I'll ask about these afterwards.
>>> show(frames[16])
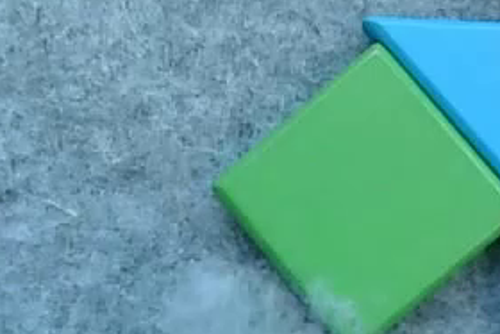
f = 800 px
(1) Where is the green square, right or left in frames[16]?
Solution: right
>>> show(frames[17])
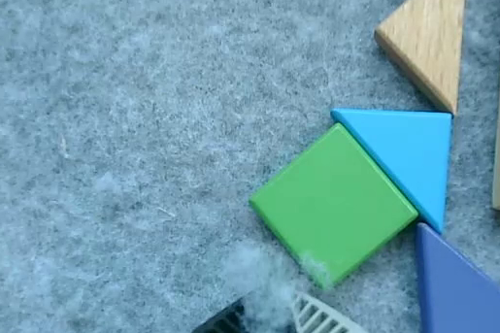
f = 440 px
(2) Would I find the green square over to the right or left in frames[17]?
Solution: right
